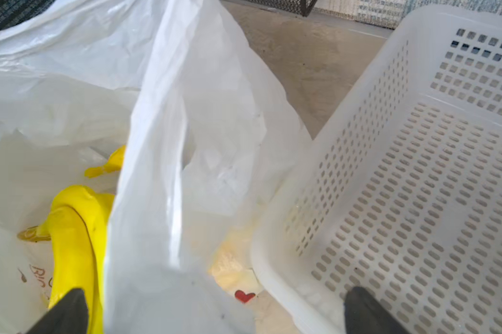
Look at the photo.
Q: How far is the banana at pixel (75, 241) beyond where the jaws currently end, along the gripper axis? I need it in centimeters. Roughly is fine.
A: Close to 15 centimeters.
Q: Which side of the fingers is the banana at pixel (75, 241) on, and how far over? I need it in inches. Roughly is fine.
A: Probably 5 inches to the left.
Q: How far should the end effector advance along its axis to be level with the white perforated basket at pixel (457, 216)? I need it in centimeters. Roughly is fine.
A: 21 centimeters along the approach axis.
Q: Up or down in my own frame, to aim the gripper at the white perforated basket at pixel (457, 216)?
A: You'd move down.
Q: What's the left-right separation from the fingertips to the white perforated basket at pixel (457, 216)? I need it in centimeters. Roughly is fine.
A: Approximately 26 centimeters to the right.
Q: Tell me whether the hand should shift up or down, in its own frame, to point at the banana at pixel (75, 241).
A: The gripper should go down.
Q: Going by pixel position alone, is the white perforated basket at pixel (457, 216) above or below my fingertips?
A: The white perforated basket at pixel (457, 216) appears above the fingertips in the frame.
